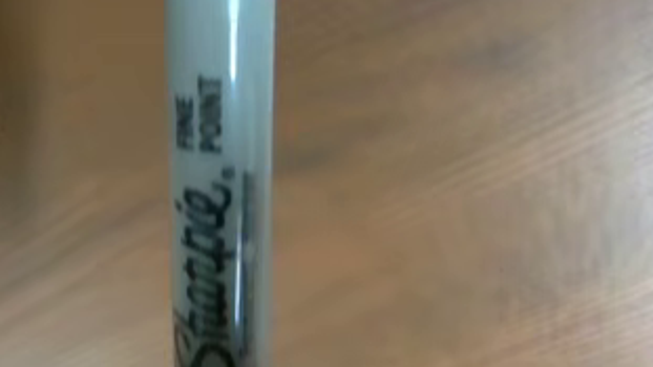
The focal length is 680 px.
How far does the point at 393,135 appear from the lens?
0.164m

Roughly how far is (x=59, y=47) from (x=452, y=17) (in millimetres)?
91

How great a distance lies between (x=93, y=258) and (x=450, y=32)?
10.9 cm

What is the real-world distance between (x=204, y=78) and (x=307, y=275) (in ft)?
0.375

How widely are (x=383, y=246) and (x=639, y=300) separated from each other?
63 mm

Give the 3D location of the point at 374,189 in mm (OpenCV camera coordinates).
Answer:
(11, 1, 170)

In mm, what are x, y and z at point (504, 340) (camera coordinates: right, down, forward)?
(45, 41, 186)

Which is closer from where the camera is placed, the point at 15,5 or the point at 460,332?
the point at 15,5

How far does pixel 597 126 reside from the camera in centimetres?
16.2

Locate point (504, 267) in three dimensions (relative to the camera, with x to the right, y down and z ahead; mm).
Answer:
(43, 21, 177)

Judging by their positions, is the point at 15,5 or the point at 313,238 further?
the point at 313,238

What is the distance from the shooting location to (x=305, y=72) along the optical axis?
0.521ft

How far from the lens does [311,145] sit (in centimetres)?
16.6

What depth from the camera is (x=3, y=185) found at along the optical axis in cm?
17.3

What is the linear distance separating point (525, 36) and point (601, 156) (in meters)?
0.034

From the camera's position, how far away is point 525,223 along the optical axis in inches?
6.79

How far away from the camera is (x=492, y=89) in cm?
15.9

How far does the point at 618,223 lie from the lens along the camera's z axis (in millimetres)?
172

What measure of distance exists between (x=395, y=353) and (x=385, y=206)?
0.143 ft

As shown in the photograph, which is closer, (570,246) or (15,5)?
(15,5)

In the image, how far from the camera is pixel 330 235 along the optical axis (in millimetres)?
175
